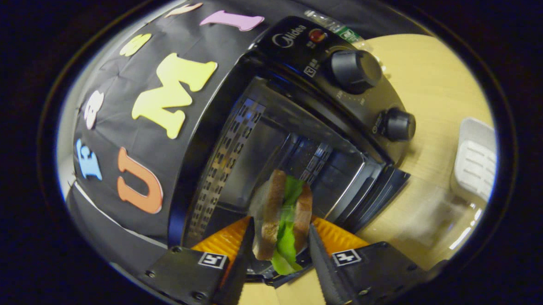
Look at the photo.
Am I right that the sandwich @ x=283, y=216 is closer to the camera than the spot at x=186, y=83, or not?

Yes.

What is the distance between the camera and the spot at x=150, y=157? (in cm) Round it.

Roughly 44 centimeters.

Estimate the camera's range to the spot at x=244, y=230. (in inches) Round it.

Roughly 4 inches.

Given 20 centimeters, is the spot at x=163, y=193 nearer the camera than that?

No.

